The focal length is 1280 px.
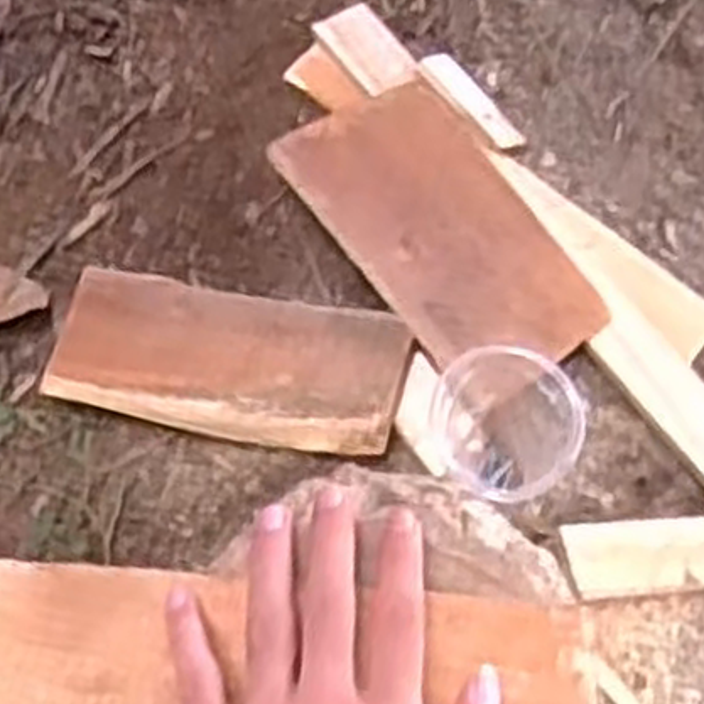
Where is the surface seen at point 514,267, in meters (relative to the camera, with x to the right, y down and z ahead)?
(0.089, -0.046, 0.701)

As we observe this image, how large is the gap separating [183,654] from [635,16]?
53.9 cm

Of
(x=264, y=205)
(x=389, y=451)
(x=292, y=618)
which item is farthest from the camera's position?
(x=264, y=205)

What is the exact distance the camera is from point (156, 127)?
0.766m

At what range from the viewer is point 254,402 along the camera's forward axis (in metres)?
0.670

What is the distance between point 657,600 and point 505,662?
0.210m

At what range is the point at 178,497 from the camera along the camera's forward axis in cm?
67.4

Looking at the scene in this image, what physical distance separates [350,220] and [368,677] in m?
0.308

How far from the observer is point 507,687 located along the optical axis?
46.4 cm

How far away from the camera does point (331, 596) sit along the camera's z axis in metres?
0.462

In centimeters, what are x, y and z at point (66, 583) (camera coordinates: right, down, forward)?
(-10.4, 8.5, 48.1)

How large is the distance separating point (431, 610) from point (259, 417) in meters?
0.213

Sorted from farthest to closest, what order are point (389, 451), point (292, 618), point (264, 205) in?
point (264, 205)
point (389, 451)
point (292, 618)

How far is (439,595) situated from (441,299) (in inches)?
9.36

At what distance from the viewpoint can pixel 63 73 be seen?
78.3 centimetres

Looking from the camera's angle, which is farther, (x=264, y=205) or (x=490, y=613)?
(x=264, y=205)

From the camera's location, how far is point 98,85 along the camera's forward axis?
2.551 ft

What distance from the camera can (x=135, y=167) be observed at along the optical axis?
75.7 cm

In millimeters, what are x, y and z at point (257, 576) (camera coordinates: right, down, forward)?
(-34, 82, 476)

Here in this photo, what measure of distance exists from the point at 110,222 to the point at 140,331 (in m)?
0.082

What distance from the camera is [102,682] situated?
46.9 cm

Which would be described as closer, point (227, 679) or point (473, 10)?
point (227, 679)

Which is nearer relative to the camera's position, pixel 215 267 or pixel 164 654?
pixel 164 654
